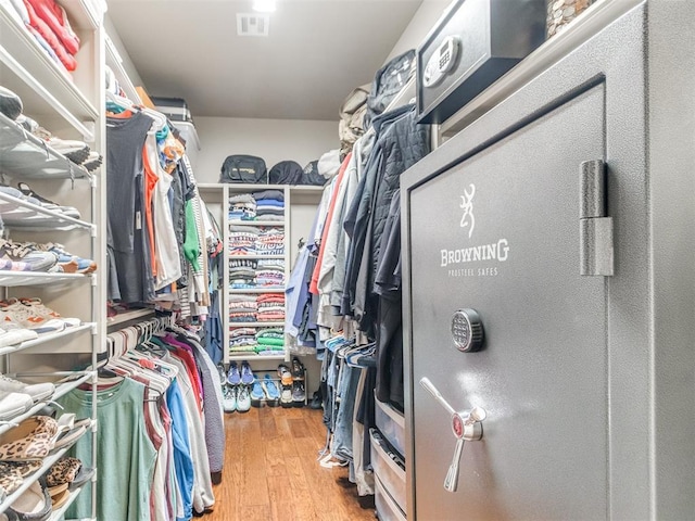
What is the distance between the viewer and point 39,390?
1.05 metres

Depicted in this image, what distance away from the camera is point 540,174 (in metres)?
0.52

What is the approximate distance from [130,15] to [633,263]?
9.10ft

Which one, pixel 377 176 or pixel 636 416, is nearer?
pixel 636 416

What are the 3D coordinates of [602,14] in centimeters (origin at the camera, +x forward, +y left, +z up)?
(70, -42, 41)

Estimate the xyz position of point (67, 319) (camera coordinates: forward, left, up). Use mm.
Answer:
(1224, 810, -171)

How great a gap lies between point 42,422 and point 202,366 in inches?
49.0

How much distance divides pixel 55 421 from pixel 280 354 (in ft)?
8.26

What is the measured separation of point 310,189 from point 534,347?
329 centimetres

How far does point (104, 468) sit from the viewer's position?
1500 mm

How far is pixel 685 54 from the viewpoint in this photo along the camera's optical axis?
0.37 metres

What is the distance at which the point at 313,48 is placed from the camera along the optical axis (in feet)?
8.77

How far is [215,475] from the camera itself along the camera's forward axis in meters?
2.25

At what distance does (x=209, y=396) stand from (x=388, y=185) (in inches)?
63.1

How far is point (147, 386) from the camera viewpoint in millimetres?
1597

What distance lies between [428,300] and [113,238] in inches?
47.7

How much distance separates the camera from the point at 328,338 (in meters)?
2.55

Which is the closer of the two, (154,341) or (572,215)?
(572,215)

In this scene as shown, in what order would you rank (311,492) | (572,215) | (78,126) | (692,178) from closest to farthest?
1. (692,178)
2. (572,215)
3. (78,126)
4. (311,492)

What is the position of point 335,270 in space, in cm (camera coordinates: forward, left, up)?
(184, 5, -4)

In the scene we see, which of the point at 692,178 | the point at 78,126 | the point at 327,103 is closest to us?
the point at 692,178

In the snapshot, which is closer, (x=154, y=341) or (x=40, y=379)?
(x=40, y=379)

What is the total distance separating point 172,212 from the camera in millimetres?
1820
